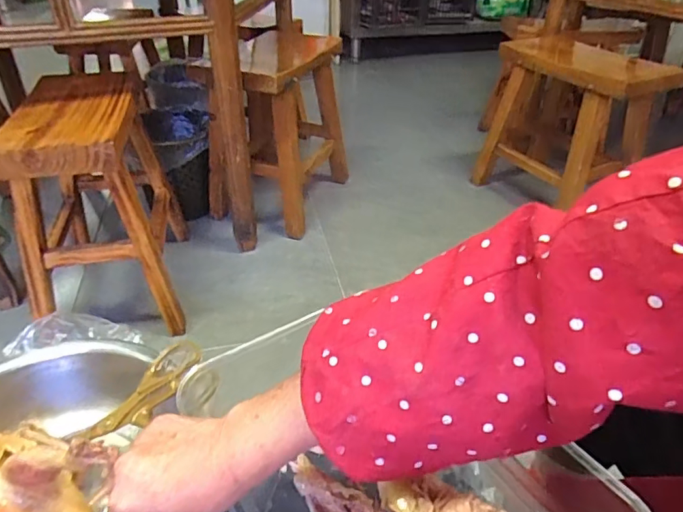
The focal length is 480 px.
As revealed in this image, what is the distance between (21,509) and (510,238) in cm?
44.5

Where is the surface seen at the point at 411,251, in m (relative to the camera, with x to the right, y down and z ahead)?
(0.179, -0.012, 1.252)

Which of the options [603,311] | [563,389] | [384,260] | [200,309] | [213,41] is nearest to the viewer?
[603,311]

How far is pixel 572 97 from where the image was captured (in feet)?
5.37

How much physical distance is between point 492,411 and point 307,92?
151.7 cm

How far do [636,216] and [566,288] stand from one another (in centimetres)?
4.6

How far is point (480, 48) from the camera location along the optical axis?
2.63m

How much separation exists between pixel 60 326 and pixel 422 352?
0.47 metres

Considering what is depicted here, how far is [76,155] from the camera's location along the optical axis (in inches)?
29.07

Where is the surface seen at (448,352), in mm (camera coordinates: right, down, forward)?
(63, 56, 284)

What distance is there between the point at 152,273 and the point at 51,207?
0.47 metres

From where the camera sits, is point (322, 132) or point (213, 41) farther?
point (322, 132)

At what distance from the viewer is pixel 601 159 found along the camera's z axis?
1.35 m

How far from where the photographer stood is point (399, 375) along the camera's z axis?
29.5 cm

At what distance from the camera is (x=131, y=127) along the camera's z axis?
101.6 centimetres

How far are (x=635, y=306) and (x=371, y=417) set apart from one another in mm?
162

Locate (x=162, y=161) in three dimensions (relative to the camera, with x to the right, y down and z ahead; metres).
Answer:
(-0.430, -0.228, 1.161)

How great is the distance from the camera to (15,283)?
1038 mm

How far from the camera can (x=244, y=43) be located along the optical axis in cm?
131.8

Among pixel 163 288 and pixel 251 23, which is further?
pixel 251 23

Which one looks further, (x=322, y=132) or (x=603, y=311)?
(x=322, y=132)

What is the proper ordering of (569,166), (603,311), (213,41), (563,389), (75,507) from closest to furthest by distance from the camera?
1. (603,311)
2. (563,389)
3. (75,507)
4. (213,41)
5. (569,166)

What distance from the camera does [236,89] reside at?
97.8cm
